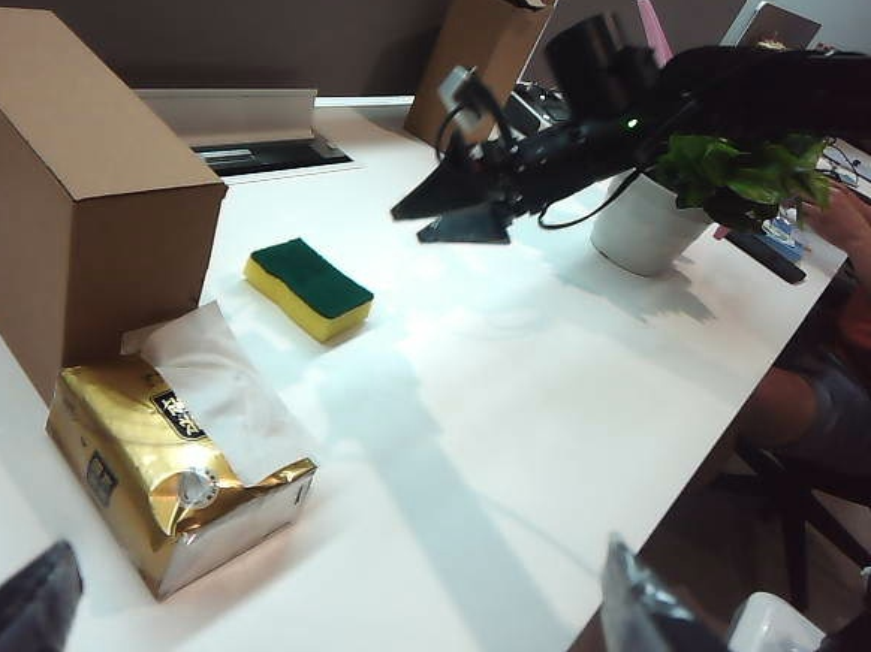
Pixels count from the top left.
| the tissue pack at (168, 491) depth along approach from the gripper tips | 8.0 inches. |
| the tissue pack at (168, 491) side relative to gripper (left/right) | Left. |
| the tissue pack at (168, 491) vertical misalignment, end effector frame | 7.5 inches down. |
